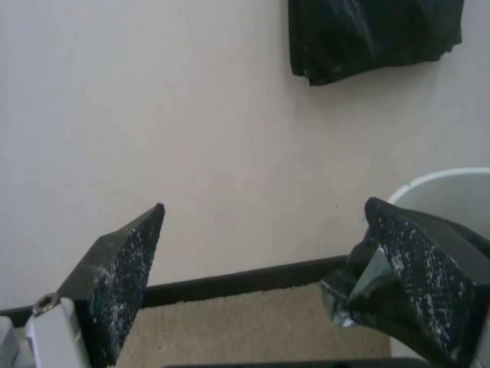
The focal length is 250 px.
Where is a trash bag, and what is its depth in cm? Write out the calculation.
Location: (344, 39)
Edges: (289, 42), (460, 42)
Span in the image = 460 − 289 = 171 px
True span ≈ 30.3 cm
Depth = focal length × true span / span in the image = 250 × 30.3 / 171 = 44.3 cm
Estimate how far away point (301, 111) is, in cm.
52.3
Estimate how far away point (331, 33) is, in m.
0.417
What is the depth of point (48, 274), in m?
0.669
